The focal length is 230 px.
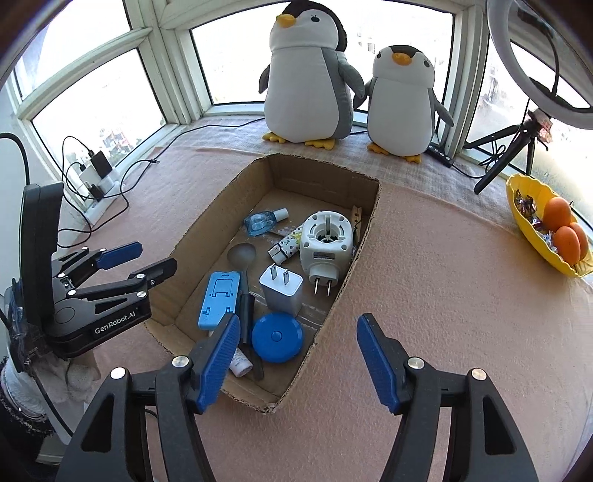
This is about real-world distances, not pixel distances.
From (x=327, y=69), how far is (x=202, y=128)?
402 millimetres

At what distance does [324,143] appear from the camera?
0.39m

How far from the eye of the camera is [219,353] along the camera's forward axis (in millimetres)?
85

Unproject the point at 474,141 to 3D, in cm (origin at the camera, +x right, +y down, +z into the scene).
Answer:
(35.5, -23.4, 31.2)

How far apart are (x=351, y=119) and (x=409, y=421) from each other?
17.72 inches

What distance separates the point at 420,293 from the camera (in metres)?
0.23

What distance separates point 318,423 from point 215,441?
10.9 centimetres

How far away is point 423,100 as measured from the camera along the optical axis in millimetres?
257

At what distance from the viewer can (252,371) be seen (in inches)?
7.97

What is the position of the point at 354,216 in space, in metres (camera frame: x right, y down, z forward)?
(0.069, -0.052, 0.273)

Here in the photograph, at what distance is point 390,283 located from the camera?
0.24 meters

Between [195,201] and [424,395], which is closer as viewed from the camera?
[424,395]

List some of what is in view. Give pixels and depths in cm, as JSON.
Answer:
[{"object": "pink cloth", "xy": [426, 296], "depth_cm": 22.9}, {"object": "dark handle", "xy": [245, 315], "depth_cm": 22.4}, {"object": "small white tube", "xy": [241, 363], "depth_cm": 19.0}, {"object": "box", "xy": [208, 237], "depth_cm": 25.8}]

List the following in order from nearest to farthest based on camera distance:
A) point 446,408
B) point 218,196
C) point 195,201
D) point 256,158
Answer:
point 446,408 → point 218,196 → point 195,201 → point 256,158

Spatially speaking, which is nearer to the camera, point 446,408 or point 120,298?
point 120,298

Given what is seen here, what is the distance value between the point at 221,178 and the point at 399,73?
351mm

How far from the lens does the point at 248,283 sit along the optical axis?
10.12 inches

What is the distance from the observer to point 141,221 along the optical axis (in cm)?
34.9
